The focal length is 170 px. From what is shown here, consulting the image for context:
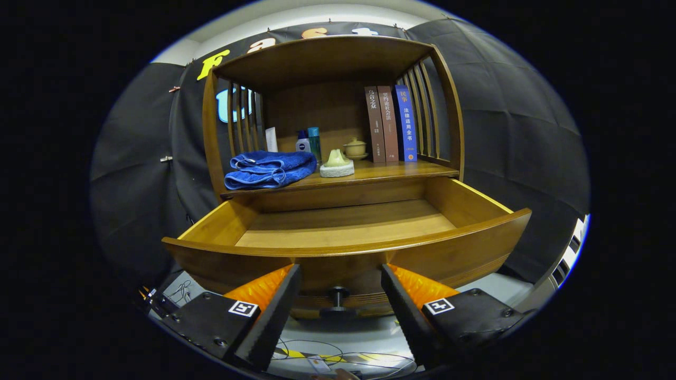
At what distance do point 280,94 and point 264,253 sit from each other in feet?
2.227

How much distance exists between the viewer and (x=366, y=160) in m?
0.536

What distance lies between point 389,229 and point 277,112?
24.25 inches

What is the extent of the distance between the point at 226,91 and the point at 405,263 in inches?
52.71

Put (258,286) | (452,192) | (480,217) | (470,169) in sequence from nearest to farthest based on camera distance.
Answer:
1. (258,286)
2. (480,217)
3. (452,192)
4. (470,169)

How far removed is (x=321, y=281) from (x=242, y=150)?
0.455 metres

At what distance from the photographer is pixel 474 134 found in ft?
2.135

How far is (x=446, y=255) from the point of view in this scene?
134mm

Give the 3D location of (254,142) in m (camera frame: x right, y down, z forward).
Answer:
(-0.289, -0.208, 0.494)

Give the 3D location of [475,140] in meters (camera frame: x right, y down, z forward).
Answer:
(0.705, -0.345, 0.658)

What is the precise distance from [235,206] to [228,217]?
0.129 feet

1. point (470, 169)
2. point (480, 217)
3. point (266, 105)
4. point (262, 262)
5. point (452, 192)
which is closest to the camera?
point (262, 262)

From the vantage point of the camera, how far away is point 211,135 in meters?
0.275

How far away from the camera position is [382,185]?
1.435 ft

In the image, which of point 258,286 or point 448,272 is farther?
point 448,272

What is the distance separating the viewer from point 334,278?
0.139m

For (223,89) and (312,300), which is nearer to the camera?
(312,300)

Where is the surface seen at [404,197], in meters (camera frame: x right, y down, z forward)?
(0.172, 0.002, 0.452)

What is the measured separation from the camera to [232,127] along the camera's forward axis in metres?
0.354

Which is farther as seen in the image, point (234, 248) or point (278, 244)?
point (278, 244)

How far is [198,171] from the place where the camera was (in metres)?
0.894

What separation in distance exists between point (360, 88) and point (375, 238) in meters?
0.600

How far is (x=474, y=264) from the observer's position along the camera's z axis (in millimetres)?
140
